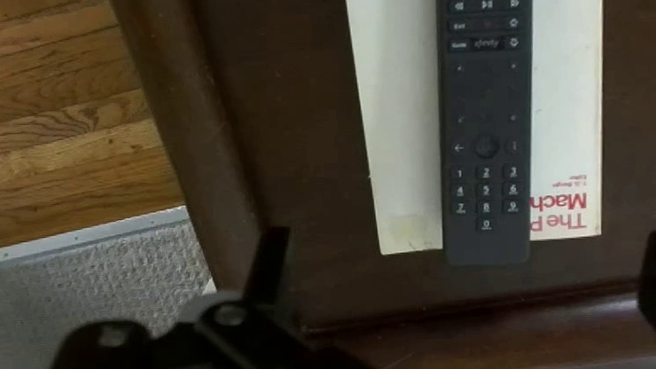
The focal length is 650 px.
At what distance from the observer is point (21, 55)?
1.117 m

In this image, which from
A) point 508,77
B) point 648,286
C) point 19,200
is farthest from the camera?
point 19,200

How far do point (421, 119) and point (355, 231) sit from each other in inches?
3.22

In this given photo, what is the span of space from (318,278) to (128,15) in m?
0.190

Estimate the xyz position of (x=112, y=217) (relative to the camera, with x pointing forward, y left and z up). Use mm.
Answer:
(1241, 407, -63)

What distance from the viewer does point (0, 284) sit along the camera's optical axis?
132.5cm

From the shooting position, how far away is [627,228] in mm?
368

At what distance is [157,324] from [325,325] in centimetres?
98.7

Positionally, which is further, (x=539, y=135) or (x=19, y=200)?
(x=19, y=200)

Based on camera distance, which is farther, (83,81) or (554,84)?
(83,81)

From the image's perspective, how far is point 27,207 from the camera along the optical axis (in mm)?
1249

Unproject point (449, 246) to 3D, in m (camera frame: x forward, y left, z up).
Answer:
(0.362, -0.068, -0.034)

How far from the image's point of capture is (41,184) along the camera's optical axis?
1.224 metres

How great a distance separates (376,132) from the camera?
0.361 m

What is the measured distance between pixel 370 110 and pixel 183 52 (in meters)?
0.104

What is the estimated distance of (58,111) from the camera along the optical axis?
45.47 inches

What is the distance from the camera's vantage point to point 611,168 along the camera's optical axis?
35.5cm

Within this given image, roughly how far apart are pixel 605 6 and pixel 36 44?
3.339 ft

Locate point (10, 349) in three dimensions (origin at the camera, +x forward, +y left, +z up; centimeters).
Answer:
(139.1, 66.8, -34.6)

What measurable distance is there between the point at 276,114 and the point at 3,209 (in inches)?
42.29

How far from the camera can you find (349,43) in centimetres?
34.3

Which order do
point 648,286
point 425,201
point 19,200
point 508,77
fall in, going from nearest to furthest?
point 648,286, point 508,77, point 425,201, point 19,200

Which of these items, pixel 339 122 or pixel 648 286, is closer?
pixel 648 286
